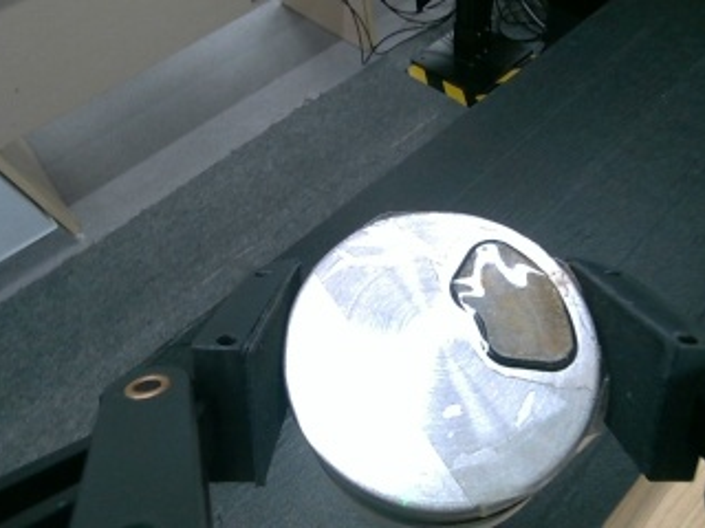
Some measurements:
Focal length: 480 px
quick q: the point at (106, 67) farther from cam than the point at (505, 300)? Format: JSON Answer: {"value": true}
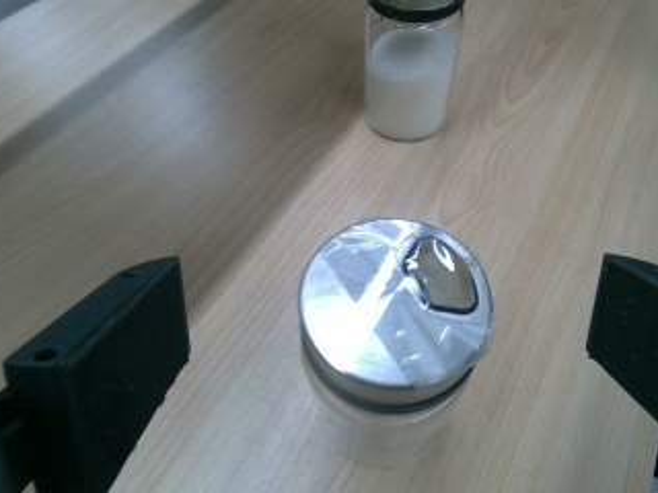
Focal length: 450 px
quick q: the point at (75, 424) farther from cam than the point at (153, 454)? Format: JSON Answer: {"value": false}
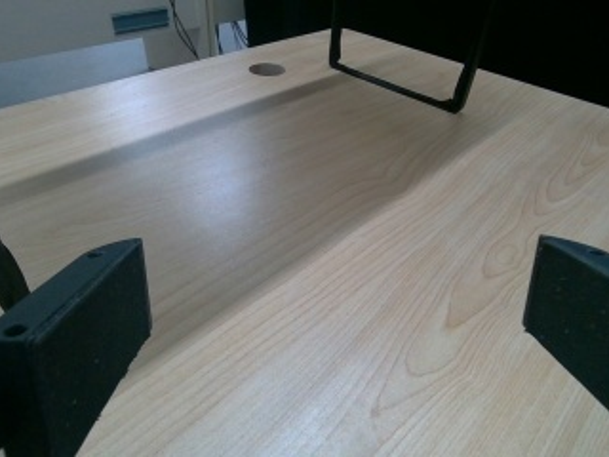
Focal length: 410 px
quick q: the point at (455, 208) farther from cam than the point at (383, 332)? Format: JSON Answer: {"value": true}
